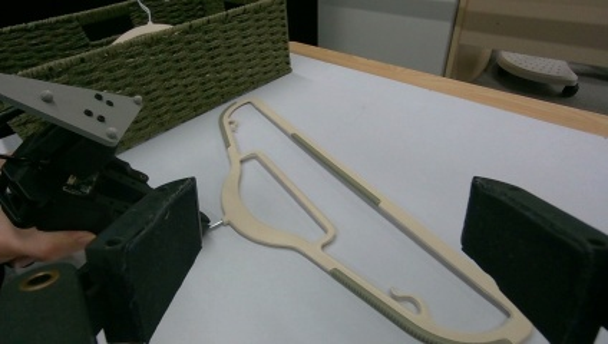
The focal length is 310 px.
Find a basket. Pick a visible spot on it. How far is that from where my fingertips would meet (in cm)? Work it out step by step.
Where the fingertips would meet: at (328, 190), depth ≈ 11.2 cm
Basket: at (188, 66), depth ≈ 41.0 cm
Forward = object depth − fingertip depth = 41.0 − 11.2 = 29.8 cm
Right of the fingertips ≈ -16.0 cm
Down from the fingertips ≈ -14.5 cm
Distance = √(forward² + right² + down²) = √(29.8² + (-16.0)² + (-14.5)²) = 36.8 cm
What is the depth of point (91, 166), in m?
0.20
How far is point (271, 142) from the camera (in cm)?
38.0
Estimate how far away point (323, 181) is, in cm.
31.9
